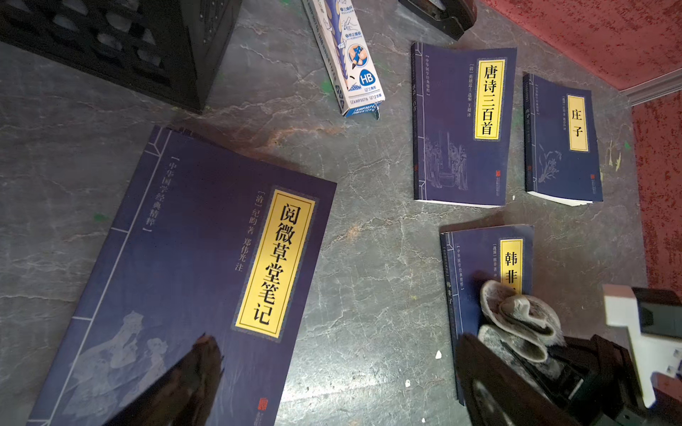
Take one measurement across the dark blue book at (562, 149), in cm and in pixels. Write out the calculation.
Real span ≈ 19.2 cm
Edges: (561, 85), (564, 203)
Span in pixels = √((564 - 561)² + (203 - 85)²) = 118 px
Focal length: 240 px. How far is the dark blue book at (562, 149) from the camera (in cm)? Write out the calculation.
Distance = focal length · real span / span in pixels = 240 · 19.2 / 118 = 39.1 cm
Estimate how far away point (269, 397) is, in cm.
16.1
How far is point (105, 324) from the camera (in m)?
0.140
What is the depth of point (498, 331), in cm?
28.1
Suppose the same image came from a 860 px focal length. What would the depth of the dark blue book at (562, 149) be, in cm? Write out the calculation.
Distance = focal length · real span / span in pixels = 860 · 19.2 / 118 = 139.9 cm
